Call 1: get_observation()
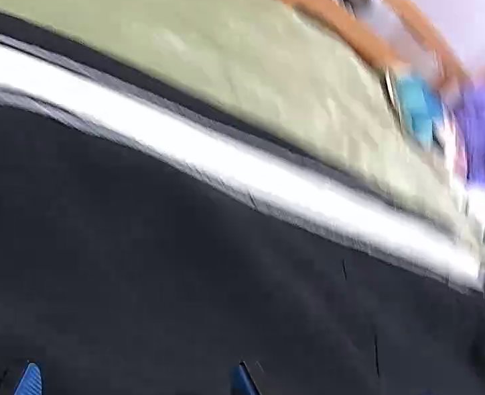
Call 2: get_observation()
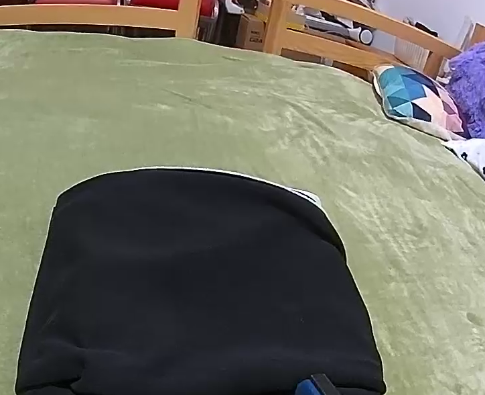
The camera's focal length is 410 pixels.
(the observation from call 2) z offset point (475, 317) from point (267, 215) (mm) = 102
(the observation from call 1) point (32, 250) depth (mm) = 142
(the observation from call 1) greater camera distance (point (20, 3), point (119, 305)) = point (20, 3)
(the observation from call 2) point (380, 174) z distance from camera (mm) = 823
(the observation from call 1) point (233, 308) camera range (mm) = 189
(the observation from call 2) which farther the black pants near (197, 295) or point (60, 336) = black pants near (197, 295)
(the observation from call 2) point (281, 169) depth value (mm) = 717
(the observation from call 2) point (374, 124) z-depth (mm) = 1068
